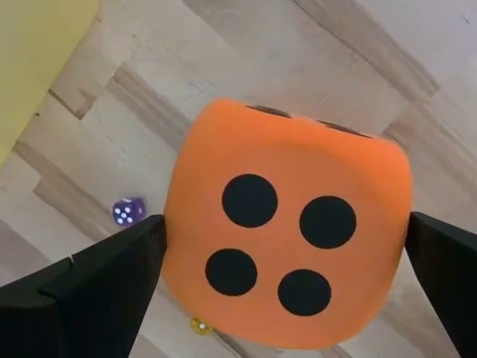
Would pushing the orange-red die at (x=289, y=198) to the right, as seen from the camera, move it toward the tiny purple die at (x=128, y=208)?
No.
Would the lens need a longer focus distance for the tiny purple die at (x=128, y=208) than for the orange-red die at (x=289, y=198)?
Yes.
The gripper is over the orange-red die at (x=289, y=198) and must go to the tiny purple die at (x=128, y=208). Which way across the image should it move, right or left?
Left.
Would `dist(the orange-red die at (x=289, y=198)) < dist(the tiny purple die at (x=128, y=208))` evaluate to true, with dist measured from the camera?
Yes.
